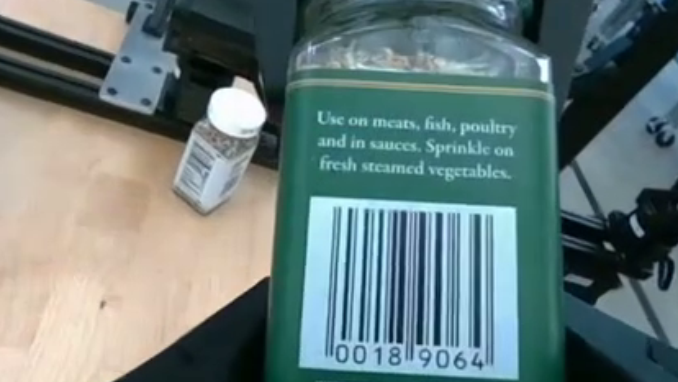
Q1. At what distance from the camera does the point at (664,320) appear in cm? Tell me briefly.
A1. Looks like 227.2cm.

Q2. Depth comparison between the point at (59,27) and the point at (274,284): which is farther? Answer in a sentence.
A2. The point at (59,27), it's more distant.

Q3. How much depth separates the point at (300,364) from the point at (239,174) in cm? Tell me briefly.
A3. Roughly 38.8cm farther from the camera.

